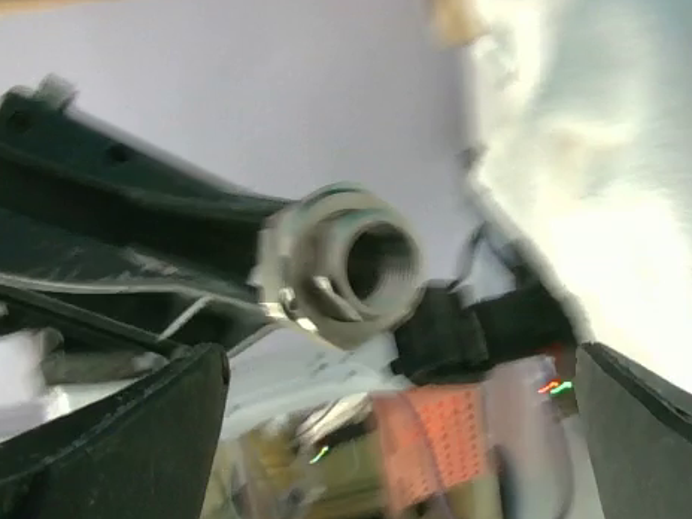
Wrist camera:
**Question:** If the hand keeps moving straight where it points, how far until the fingertips are level with the silver fitting? Give it in inches.
**Answer:** ~0.7 inches.

**Question:** What lateral offset do the fingertips have to make up to be aligned with the silver fitting? Give it in inches.
**Answer:** Left: 0.5 inches.

